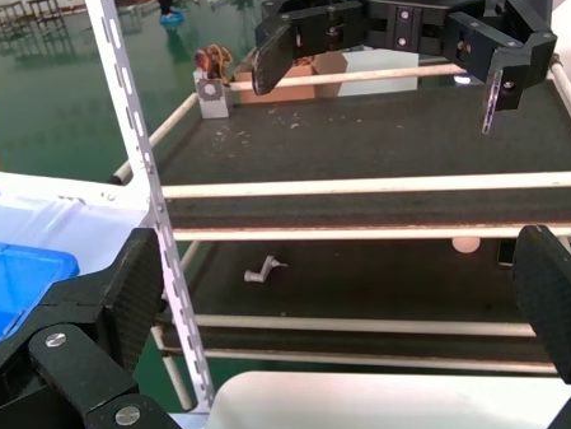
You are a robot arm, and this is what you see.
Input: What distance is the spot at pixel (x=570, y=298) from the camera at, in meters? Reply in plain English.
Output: In this image, the depth of the spot at pixel (x=570, y=298) is roughly 0.122 m.
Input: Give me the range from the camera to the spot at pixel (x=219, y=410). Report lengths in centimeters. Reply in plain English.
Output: The camera is separated from the spot at pixel (x=219, y=410) by 78.4 cm.
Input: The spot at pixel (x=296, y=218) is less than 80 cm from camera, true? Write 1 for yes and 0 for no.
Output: 0
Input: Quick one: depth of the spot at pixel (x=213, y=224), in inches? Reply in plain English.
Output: Looking through the camera, the spot at pixel (x=213, y=224) is about 52.0 in away.
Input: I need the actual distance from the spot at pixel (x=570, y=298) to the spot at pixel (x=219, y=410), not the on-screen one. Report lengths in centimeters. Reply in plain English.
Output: Measured in 3D, the distance from the spot at pixel (x=570, y=298) to the spot at pixel (x=219, y=410) is 72.7 cm.
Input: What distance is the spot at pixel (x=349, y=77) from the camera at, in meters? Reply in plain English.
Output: From the viewpoint of this photo, the spot at pixel (x=349, y=77) is 1.817 m away.
